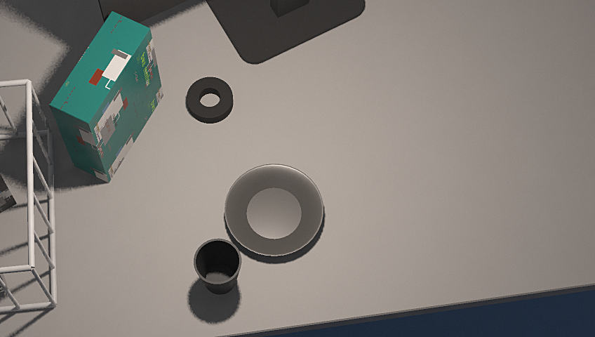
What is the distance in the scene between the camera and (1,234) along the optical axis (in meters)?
1.603

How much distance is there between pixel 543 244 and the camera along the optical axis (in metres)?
1.613

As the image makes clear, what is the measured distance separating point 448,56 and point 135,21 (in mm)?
487

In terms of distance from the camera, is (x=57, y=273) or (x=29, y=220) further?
(x=57, y=273)

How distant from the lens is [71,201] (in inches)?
64.01

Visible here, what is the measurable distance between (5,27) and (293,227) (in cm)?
55.9

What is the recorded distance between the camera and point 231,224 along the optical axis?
1.597 m

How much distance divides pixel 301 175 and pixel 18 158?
42.0cm

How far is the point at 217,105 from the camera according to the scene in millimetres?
1672

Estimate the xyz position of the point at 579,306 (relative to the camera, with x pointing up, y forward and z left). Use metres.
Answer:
(-0.300, 2.432, -0.614)

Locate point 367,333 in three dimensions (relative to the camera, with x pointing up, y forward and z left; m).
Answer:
(-0.355, 2.398, -0.150)

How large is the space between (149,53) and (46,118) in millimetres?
227

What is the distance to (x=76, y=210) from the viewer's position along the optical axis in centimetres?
162.1

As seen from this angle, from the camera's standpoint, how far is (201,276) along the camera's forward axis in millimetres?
1502

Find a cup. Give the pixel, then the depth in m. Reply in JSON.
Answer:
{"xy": [217, 265], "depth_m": 1.586}

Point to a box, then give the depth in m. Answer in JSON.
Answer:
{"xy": [109, 96], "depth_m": 1.484}

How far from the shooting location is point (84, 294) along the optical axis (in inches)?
61.80

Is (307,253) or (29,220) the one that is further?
(307,253)
